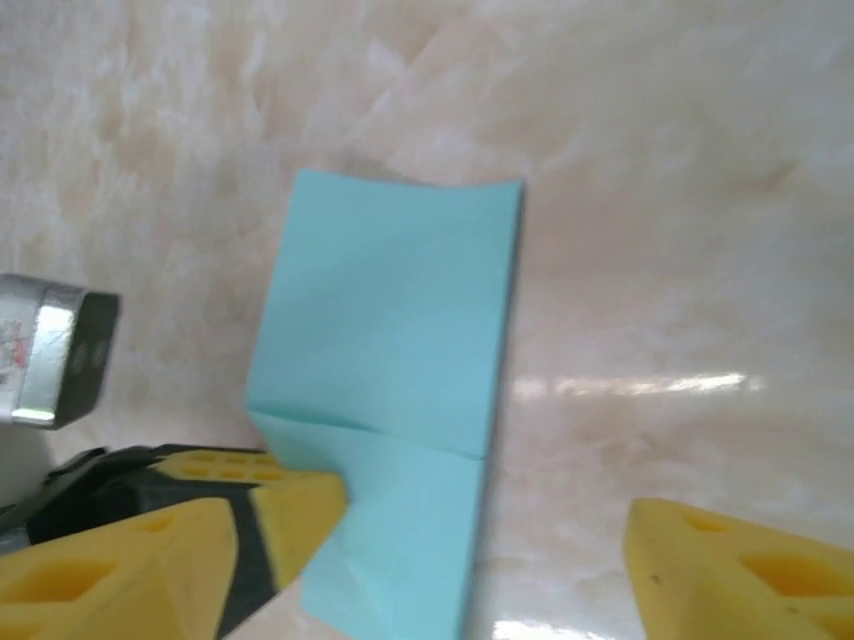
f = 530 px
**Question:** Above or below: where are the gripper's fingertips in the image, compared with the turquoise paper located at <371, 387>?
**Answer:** below

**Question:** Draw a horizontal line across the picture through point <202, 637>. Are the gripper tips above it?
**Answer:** yes

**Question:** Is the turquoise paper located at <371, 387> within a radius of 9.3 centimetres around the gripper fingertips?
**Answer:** no

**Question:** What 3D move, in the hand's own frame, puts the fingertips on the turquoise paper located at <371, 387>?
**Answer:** left: 2.3 centimetres, then down: 4.3 centimetres, then forward: 11.4 centimetres

